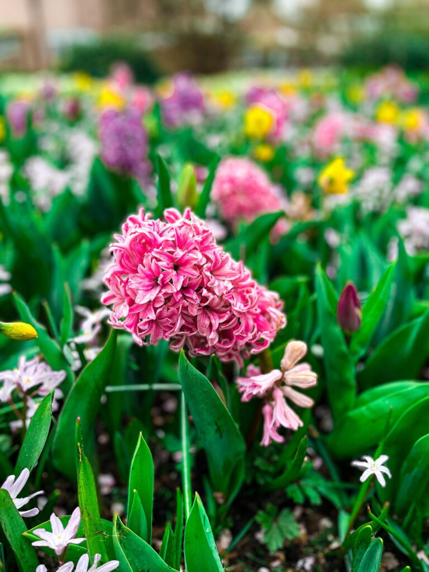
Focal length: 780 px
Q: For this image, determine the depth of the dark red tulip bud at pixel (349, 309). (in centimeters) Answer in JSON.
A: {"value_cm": 68.3}
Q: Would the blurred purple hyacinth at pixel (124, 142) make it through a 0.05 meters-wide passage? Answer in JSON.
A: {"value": false}
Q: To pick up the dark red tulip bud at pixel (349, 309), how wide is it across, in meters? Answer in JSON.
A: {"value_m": 0.022}
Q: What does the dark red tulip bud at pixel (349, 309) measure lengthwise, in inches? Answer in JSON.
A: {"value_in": 1.8}
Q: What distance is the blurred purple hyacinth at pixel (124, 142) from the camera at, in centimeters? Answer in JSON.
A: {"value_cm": 115.0}
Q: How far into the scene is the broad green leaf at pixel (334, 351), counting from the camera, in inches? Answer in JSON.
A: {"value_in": 27.8}
